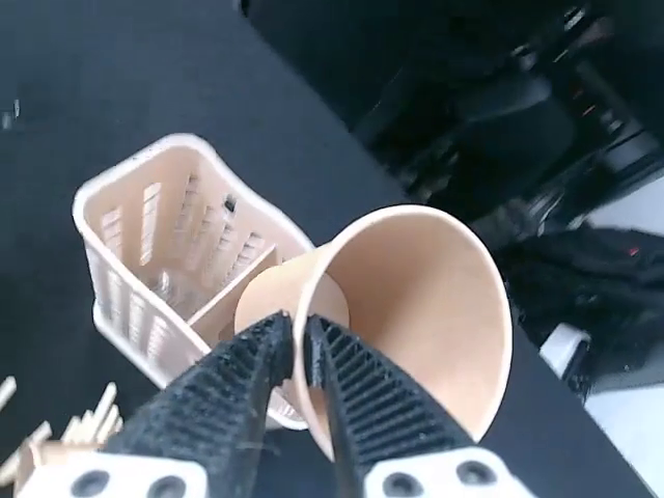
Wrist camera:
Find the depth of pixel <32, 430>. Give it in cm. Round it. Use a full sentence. The camera's distance to pixel <32, 430> comes out to 29 centimetres.
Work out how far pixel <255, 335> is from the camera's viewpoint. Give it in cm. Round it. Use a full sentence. Along the camera's viewing axis, pixel <255, 335> is 12 centimetres out.
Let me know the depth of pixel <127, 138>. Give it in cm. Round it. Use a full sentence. Seen from the camera, pixel <127, 138> lies at a depth of 38 centimetres.
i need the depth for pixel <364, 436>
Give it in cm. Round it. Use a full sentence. The range from the camera to pixel <364, 436> is 9 centimetres.
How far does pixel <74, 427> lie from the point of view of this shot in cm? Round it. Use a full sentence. From where the picture was taken, pixel <74, 427> is about 30 centimetres away.
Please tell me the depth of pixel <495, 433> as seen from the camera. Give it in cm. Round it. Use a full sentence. Seen from the camera, pixel <495, 433> lies at a depth of 42 centimetres.
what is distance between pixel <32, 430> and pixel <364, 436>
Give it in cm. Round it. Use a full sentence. The straight-line distance between pixel <32, 430> and pixel <364, 436> is 29 centimetres.
